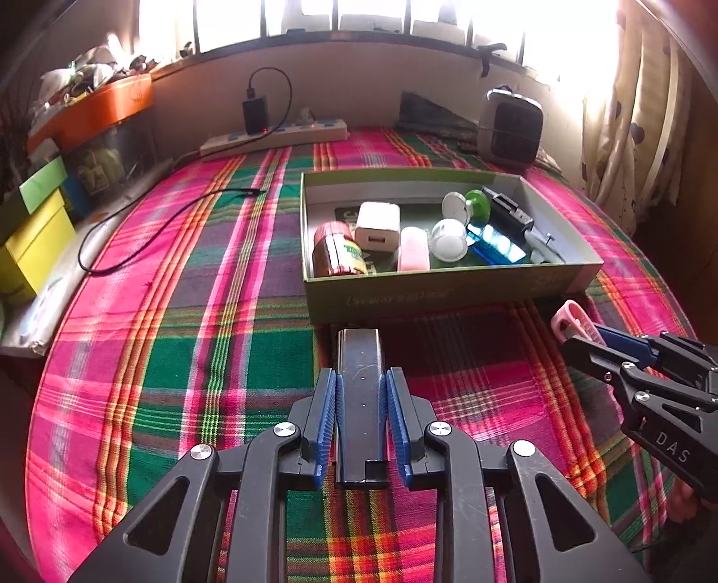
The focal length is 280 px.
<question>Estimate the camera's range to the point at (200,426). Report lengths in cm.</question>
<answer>Roughly 11.8 cm</answer>
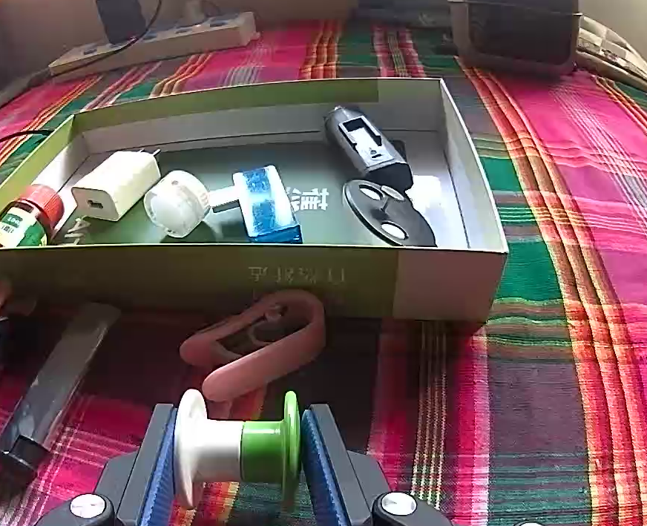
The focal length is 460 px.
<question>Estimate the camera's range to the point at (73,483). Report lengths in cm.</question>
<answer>Roughly 12.1 cm</answer>
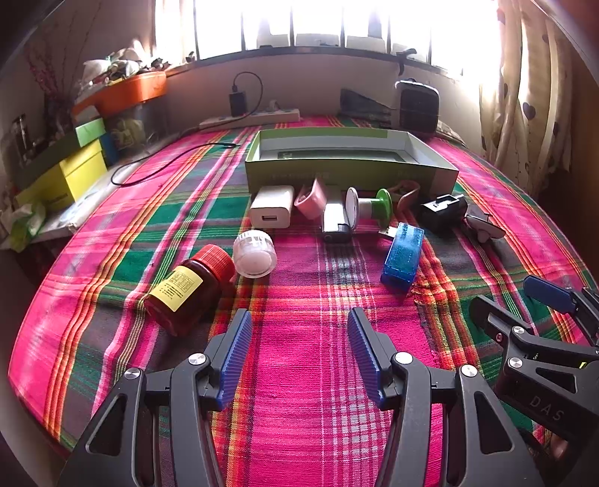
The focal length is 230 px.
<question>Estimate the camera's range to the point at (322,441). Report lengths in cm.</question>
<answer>Roughly 7.8 cm</answer>
